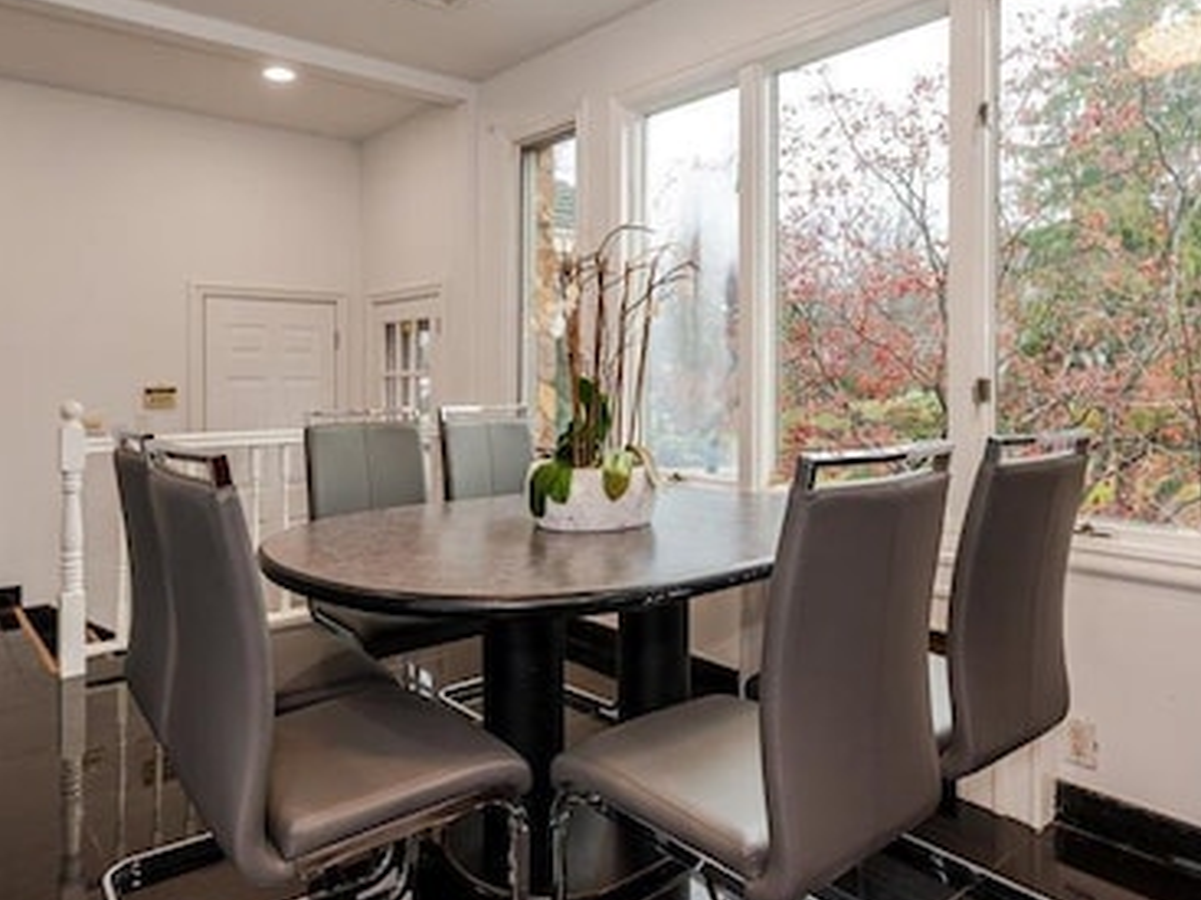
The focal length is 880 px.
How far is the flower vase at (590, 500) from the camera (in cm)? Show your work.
Opposite edges: (545, 503), (655, 503)
True size ≈ 27.9 cm
Size in the image = 655 − 545 = 110 px
Depth = focal length × true size ÷ size in the image = 880 × 27.9 ÷ 110 = 223.2 cm
